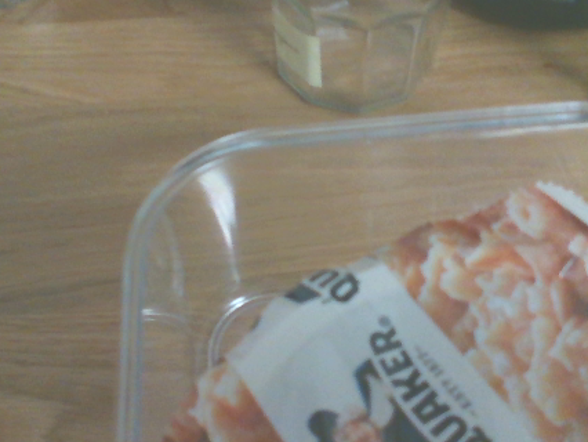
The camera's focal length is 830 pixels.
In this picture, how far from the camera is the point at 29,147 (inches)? Somewhere near 14.4 in.
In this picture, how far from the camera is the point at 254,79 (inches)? Somewhere near 15.1 in.
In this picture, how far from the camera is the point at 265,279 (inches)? Somewhere near 13.0 in.
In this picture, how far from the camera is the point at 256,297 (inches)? Somewhere near 12.8 in.
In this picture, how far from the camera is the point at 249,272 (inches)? Somewhere near 13.1 in.
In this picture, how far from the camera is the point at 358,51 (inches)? Somewhere near 13.7 in.
